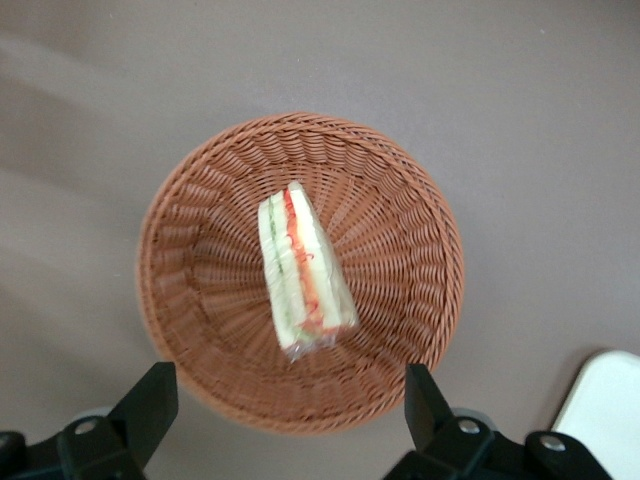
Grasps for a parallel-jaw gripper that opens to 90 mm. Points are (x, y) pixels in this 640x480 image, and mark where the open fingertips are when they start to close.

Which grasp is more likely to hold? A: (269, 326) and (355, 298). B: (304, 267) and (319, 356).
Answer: A

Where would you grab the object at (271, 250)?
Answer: [[250, 301], [354, 266]]

